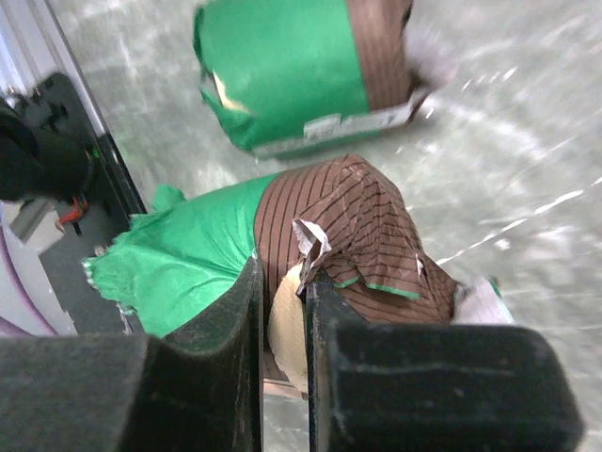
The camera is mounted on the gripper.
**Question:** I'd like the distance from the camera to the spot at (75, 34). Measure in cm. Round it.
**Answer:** 38cm.

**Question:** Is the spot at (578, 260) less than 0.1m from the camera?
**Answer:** Nope.

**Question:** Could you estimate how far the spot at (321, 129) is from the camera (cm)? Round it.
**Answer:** 24cm.

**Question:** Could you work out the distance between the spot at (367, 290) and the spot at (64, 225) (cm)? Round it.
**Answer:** 35cm.

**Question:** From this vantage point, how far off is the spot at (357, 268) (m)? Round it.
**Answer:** 0.14m.

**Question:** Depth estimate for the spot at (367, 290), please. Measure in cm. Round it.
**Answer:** 14cm.

